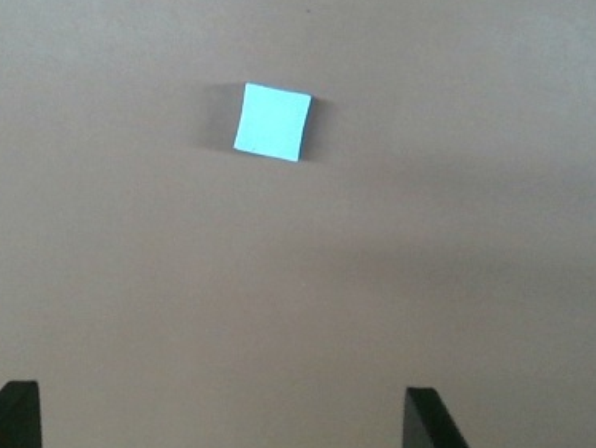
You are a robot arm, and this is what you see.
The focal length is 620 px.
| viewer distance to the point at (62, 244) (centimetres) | 62.4 |
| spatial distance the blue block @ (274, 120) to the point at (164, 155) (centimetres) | 13.1 |
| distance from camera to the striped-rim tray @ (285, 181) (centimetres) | Striped-rim tray not visible. |
